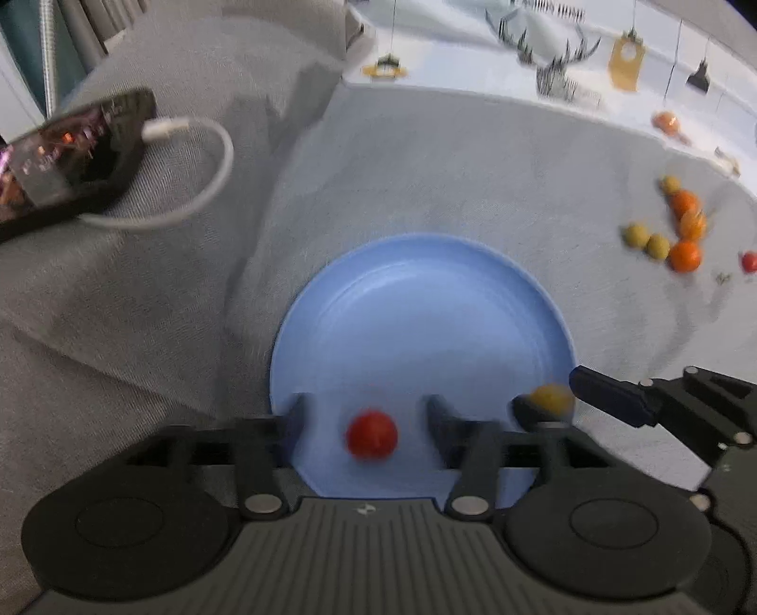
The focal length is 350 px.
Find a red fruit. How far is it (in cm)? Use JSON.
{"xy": [372, 434], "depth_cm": 19.2}
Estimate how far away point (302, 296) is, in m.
0.22
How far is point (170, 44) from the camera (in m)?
0.15
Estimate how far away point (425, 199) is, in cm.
28.1
